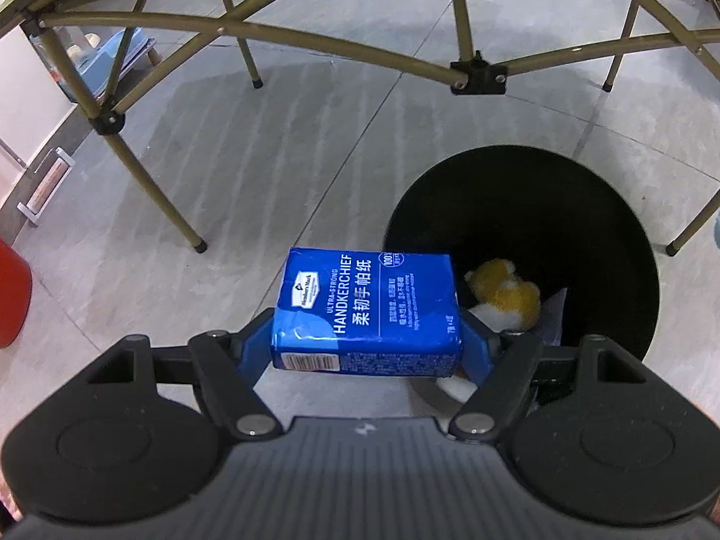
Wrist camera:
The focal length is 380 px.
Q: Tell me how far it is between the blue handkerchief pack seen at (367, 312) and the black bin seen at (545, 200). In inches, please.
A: About 10.5 inches.
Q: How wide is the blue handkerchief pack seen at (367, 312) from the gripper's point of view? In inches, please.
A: About 2.7 inches.
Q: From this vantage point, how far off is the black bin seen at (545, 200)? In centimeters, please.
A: About 33.2 centimeters.
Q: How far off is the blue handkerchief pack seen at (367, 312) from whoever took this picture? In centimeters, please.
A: About 13.5 centimeters.
